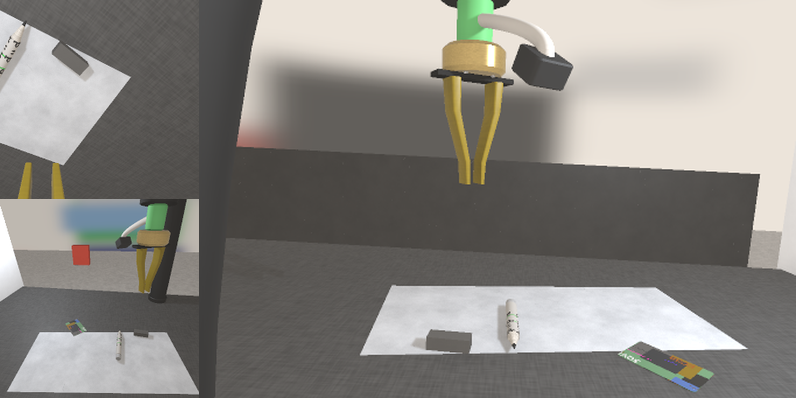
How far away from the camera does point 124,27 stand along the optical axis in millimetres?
293

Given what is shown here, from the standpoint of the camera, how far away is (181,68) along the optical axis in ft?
1.12

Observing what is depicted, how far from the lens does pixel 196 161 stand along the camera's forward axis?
459 millimetres

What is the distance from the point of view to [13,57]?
27.8 centimetres

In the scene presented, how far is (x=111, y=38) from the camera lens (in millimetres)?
296
